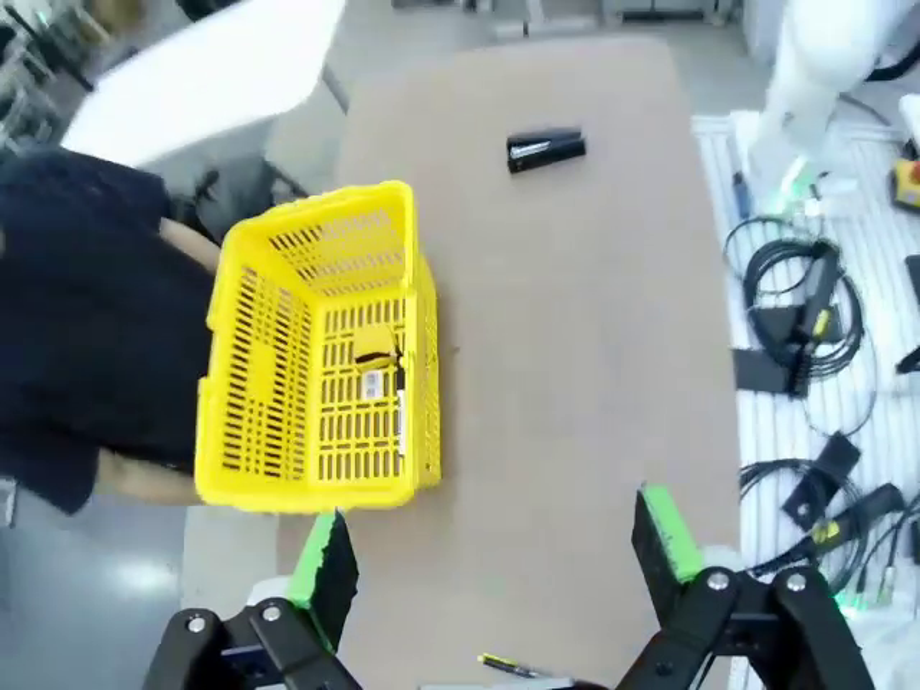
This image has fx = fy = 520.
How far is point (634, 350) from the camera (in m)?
0.622
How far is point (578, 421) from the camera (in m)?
0.613
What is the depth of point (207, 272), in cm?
79.2
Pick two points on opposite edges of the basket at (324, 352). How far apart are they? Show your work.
True size ≈ 27.5 cm
Edges: (212, 350), (437, 345)
Size in the image = sqrt((437 - 212)^2 + (350 - 345)^2) = 225 px
